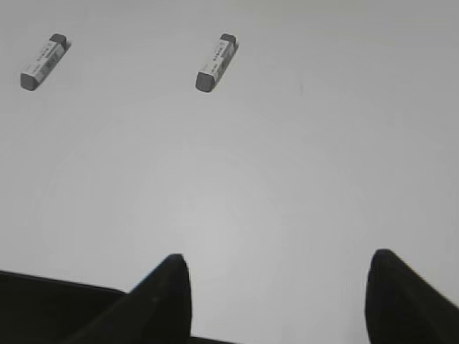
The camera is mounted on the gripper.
To aim straight at the grey-and-white eraser at pixel column 213, row 71, how far up or down in the gripper's own frame should the gripper travel, in millimeters?
12 up

How far does the hand need to go straight ahead to be even with the grey-and-white eraser at pixel column 213, row 71, in millimeters? Leave out the unit.
319

Where's the grey-and-white eraser at pixel column 213, row 71 relative to the claw, left or right?
left

